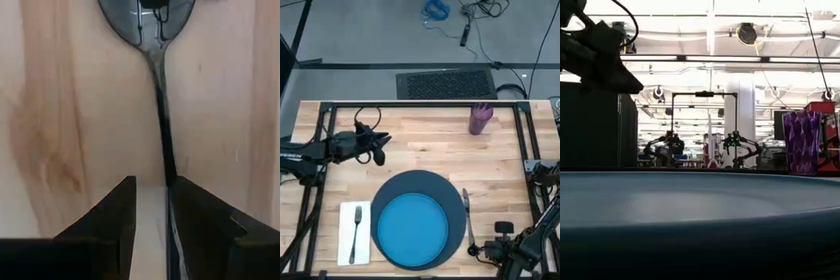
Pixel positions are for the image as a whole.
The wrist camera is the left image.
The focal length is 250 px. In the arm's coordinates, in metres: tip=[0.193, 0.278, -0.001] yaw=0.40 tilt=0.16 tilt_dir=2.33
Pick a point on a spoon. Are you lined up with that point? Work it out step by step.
Spoon: pixel (151, 46)
Spot straight below the gripper: (152, 180)
Offset right in the picture ~ -0.002 m
Offset up in the picture ~ 0.057 m
Picture right, in the arm's axes = (cos(yaw), sin(yaw)) = (cos(0.40), sin(0.40)) = (0.921, 0.389)
Picture up, in the arm's axes = (-sin(yaw), cos(yaw)) = (-0.389, 0.921)
Move = offset right * picture right + offset up * picture up = -0.002 * (0.921, 0.389) + 0.057 * (-0.389, 0.921) = (-0.024, 0.052) m
Target = tip + move = (0.193, 0.278) + (-0.024, 0.052) = (0.169, 0.330) m
Length of the move = sqrt((-0.024)**2 + 0.052**2) = 0.057 m
Lined up (within 0.02 m)? 0.057 >= 0.02, so no
